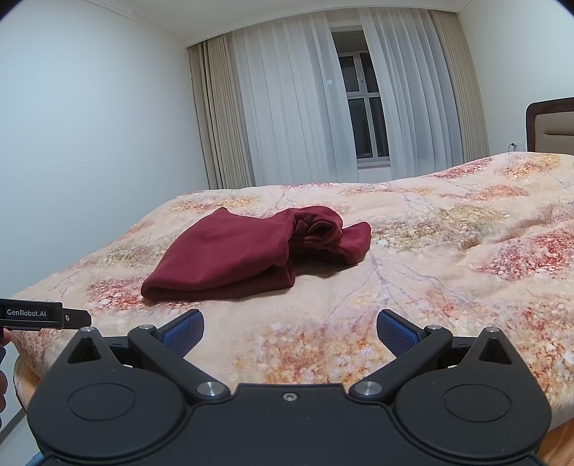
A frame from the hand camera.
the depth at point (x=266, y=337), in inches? 8.0 in.
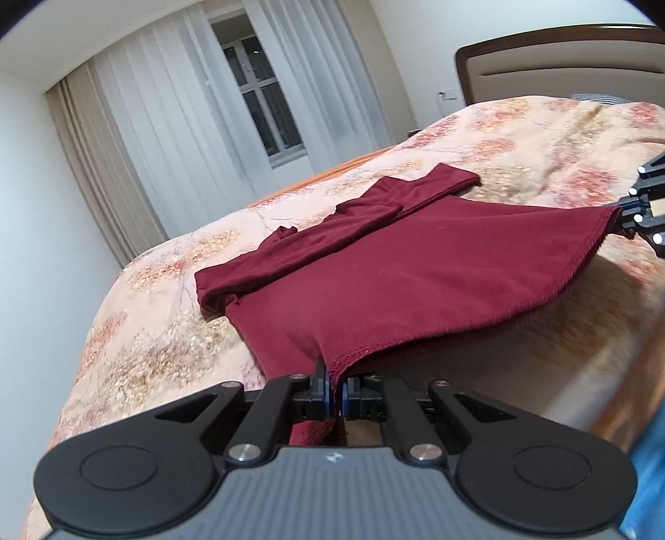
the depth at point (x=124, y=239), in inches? 90.3 in.
